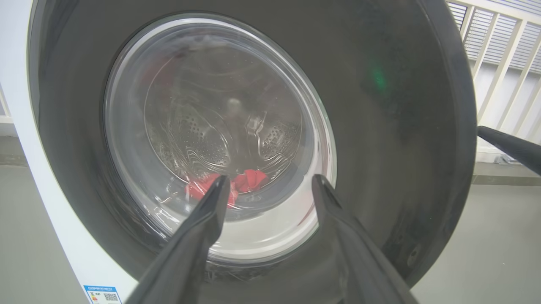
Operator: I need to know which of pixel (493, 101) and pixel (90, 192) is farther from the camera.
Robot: pixel (493, 101)
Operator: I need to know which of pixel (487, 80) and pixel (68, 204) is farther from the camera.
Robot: pixel (487, 80)
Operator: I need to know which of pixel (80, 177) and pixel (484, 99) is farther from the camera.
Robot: pixel (484, 99)
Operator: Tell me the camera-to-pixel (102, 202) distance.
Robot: Depth: 30.5 centimeters.
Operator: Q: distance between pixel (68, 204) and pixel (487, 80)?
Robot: About 202.2 centimeters.
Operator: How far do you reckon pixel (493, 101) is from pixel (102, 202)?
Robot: That's roughly 199.6 centimeters.
